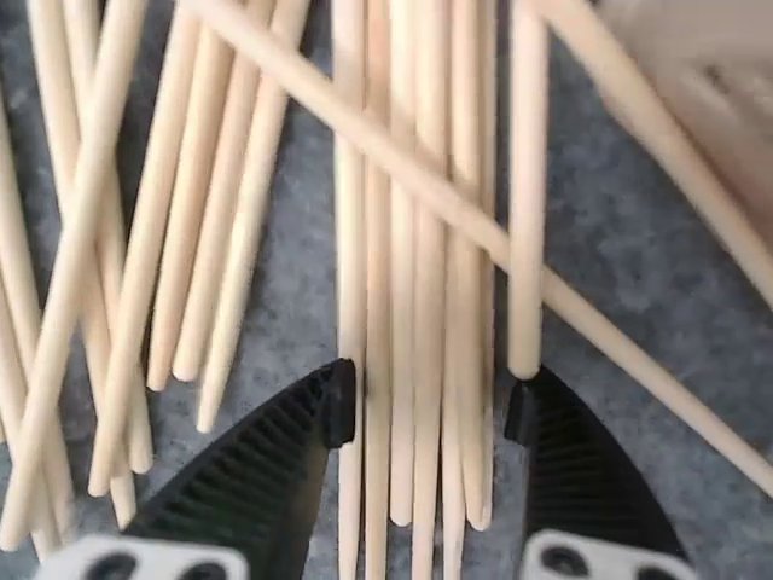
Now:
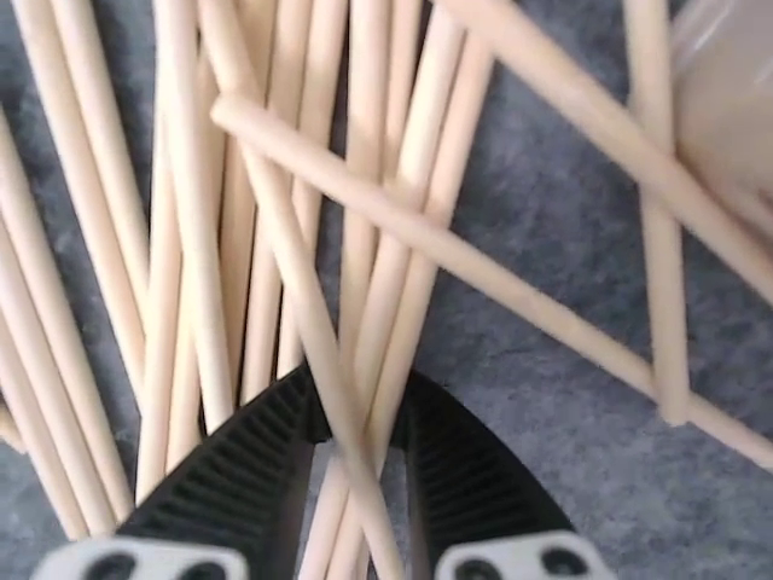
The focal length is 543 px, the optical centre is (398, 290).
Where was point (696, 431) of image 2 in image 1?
[636, 387]
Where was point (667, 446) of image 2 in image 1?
[607, 400]
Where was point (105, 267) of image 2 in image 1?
[56, 138]
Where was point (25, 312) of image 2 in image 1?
out of view
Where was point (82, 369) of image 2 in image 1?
[19, 254]
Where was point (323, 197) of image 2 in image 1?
[287, 94]
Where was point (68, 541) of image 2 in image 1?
out of view
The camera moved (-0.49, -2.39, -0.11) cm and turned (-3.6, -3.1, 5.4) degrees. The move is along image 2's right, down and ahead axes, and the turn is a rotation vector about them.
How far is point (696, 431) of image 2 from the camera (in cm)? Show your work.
Match in image 1: (636, 387)
Lens distortion: small
Corrected for the turn = (636, 387) rotated by (3.6, 3.1, -5.4) degrees = (676, 330)
Shift in y = 330 - 431 = -101 px
Pixels from centre = 330 - 290 = 40 px
Depth = (focal length * move down - pixels from centre * move ahead) / shift = (543 * (-2.39) - 40 * (-0.11)) / (-101) = (-1297.77 - (-4.4)) / (-101) = -1293.37 / (-101) = 12.8 cm
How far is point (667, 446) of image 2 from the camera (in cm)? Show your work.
Match in image 1: (607, 400)
Lens distortion: small
Corrected for the turn = (607, 400) rotated by (3.6, 3.1, -5.4) degrees = (647, 345)
Shift in y = 345 - 446 = -101 px
Pixels from centre = 345 - 290 = 55 px
Depth = (focal length * move down - pixels from centre * move ahead) / shift = (543 * (-2.39) - 55 * (-0.11)) / (-101) = (-1297.77 - (-6.05)) / (-101) = -1291.72 / (-101) = 12.8 cm
